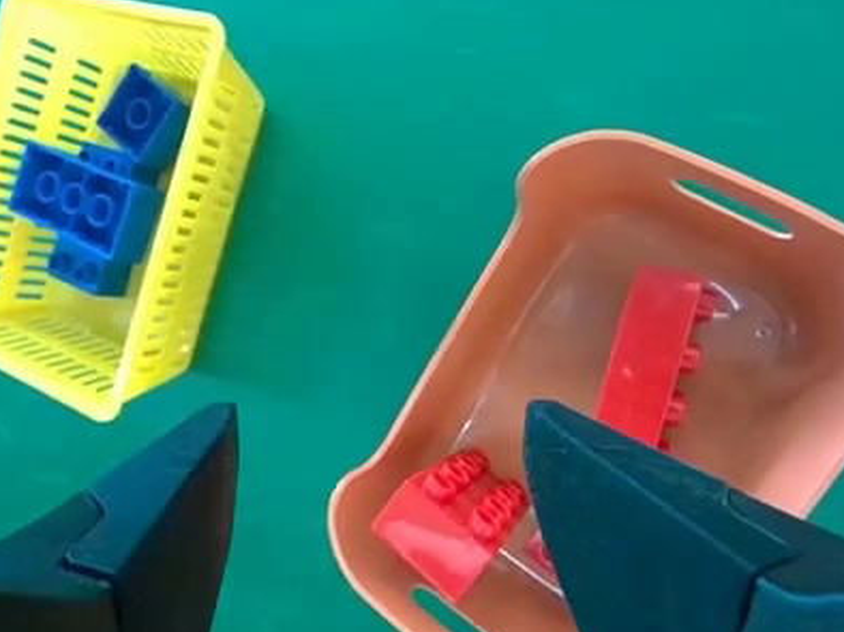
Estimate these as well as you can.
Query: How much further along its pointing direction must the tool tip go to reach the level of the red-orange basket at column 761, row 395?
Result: 10.3 centimeters.
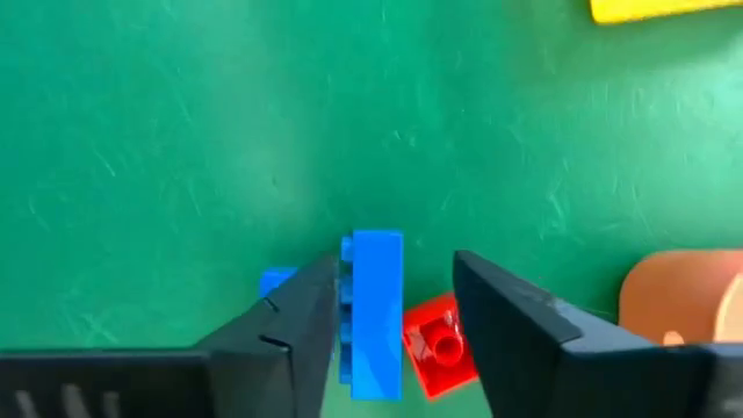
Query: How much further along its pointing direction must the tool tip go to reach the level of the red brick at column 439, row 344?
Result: 3.3 centimeters.
